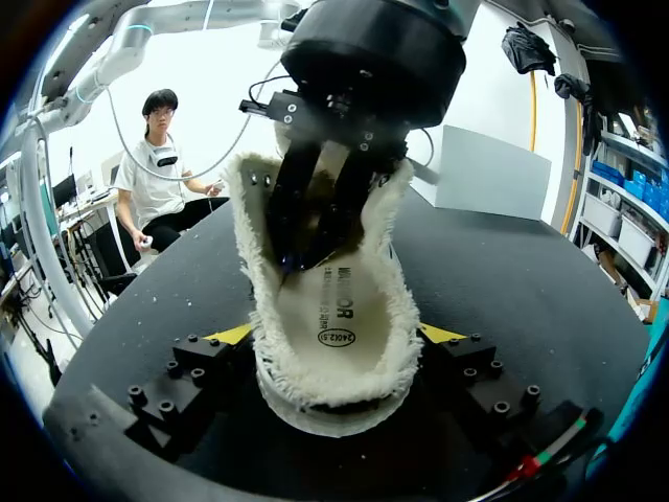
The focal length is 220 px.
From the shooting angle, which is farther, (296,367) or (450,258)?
(450,258)

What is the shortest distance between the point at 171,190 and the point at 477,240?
138.2 centimetres

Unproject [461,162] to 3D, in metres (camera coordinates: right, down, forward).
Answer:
(0.204, -0.141, 0.298)

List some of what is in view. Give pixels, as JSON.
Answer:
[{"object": "shoe", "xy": [335, 315]}]

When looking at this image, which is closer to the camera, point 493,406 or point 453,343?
point 493,406

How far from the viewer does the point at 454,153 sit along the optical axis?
29.2cm

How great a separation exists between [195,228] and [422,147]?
415 millimetres

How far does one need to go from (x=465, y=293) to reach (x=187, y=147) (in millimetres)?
1889

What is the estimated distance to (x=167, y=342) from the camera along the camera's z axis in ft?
0.342

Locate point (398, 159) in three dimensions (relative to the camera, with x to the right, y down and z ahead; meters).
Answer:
(0.038, -0.054, 0.123)

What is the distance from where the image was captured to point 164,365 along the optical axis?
88 millimetres

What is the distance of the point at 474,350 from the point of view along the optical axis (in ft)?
0.197

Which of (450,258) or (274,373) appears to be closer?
(274,373)

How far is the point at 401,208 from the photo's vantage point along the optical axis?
1.084 ft

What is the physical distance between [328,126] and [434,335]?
0.387ft

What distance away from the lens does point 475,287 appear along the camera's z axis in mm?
161

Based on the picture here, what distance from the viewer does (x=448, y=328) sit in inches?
4.91

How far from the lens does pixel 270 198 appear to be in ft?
0.458
